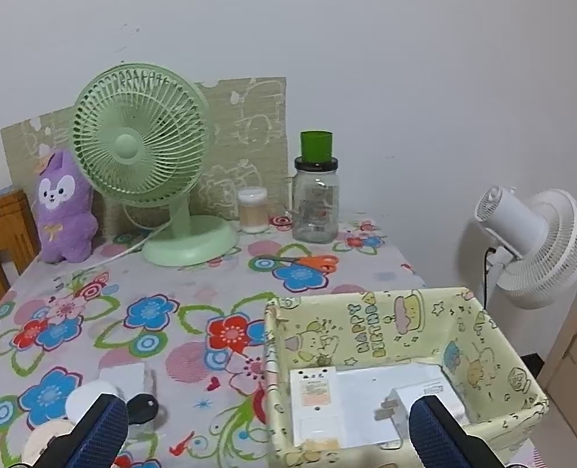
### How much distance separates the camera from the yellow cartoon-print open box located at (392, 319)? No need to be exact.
311 mm

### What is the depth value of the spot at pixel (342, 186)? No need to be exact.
741 mm

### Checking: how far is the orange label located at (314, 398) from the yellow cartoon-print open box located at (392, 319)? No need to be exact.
101 mm

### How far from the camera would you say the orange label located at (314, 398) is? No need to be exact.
280 mm

